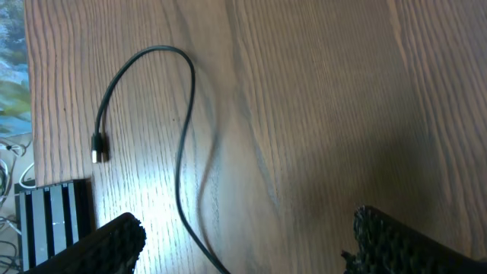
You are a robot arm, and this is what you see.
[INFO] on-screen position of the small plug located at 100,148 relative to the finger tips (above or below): above
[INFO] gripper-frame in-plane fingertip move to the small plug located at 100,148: 164 mm to the left, 62 mm down
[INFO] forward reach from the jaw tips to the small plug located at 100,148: 173 mm
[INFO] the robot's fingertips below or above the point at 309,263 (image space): above
